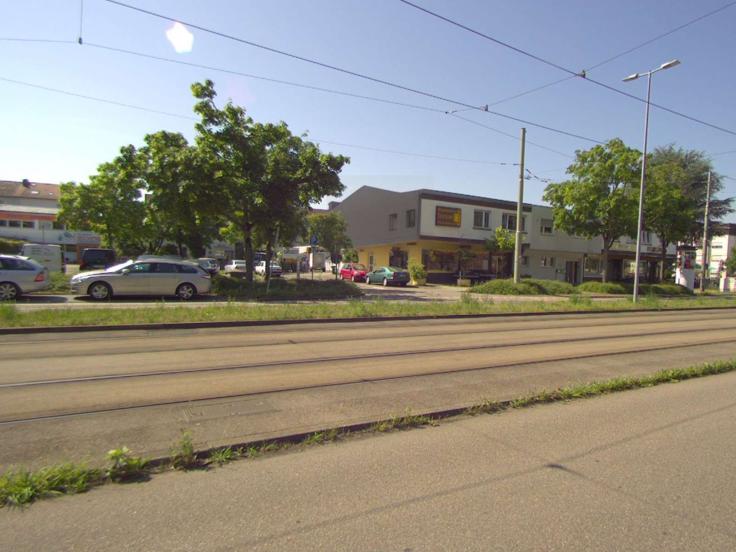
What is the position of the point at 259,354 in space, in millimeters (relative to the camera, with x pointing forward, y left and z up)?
(7184, 1695, -1185)

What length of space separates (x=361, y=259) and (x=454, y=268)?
1142 centimetres

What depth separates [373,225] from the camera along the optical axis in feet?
130

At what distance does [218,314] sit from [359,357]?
4626 mm

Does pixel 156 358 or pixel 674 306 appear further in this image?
pixel 674 306

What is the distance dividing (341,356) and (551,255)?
41.5 meters

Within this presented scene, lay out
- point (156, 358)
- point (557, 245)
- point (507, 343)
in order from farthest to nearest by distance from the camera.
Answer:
point (557, 245)
point (507, 343)
point (156, 358)

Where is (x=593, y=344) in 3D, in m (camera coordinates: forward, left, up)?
(9.17, -4.63, -1.36)

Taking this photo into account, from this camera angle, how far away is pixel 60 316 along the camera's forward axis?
30.6ft

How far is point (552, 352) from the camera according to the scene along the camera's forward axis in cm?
828

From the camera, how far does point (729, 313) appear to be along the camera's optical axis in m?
17.1

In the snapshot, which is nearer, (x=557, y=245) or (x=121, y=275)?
(x=121, y=275)

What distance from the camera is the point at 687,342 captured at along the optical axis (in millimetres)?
9779

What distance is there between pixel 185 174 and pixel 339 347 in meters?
13.4

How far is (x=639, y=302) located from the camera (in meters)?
18.7

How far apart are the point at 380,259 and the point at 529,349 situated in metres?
34.2

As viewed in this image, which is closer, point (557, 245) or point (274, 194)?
point (274, 194)

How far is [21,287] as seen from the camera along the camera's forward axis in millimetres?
15332

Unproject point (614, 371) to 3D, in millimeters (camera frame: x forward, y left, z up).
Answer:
(6789, -3752, -1396)

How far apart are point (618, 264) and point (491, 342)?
4815 cm

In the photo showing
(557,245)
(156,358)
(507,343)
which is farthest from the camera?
(557,245)

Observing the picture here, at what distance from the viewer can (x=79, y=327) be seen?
354 inches

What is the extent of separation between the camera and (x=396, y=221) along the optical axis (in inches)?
1436
